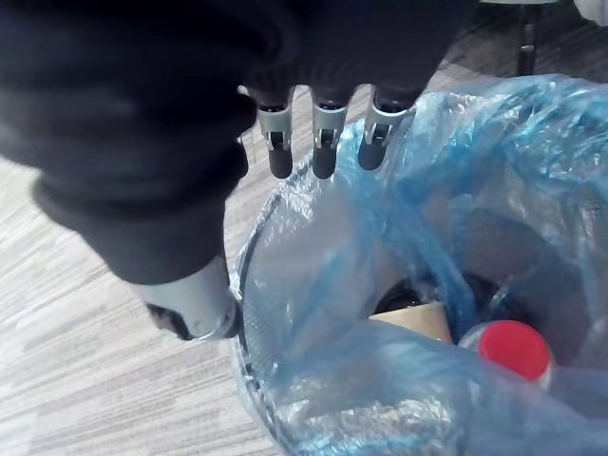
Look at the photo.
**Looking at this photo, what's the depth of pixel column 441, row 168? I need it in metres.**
0.204 metres

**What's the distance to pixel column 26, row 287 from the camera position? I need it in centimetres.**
94.3 centimetres

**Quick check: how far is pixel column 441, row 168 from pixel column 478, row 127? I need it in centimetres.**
3.7 centimetres

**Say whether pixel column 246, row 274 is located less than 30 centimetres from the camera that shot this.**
Yes

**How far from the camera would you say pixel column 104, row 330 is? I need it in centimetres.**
65.0 centimetres

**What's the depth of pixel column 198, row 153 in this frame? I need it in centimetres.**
5.2 centimetres

